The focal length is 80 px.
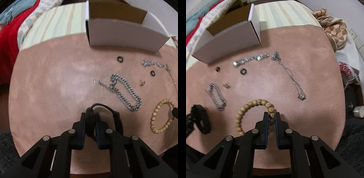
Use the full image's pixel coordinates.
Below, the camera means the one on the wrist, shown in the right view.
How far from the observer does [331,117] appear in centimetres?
12.2

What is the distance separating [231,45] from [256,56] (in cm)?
7.2

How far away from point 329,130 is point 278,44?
20.1 centimetres

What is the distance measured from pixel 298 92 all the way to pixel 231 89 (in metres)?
0.131

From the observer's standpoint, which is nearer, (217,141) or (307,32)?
(217,141)

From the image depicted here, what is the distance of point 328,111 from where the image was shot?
126mm

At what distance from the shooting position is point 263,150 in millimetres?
124

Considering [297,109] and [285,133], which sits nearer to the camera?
[285,133]

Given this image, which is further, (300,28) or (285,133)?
(300,28)

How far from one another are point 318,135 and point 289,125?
0.192 ft

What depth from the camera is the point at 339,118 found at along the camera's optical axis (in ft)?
0.390

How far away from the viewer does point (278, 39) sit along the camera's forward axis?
172mm

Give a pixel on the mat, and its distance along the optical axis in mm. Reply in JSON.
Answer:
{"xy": [299, 47], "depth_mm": 160}

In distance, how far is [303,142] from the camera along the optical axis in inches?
2.46

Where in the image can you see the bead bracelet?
(250, 105)

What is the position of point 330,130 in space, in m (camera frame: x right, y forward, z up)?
(0.104, 0.117, -0.074)

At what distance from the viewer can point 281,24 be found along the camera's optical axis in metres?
0.186

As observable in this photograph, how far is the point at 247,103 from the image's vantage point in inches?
5.78

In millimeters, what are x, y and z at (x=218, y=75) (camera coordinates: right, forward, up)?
(-138, 173, 35)
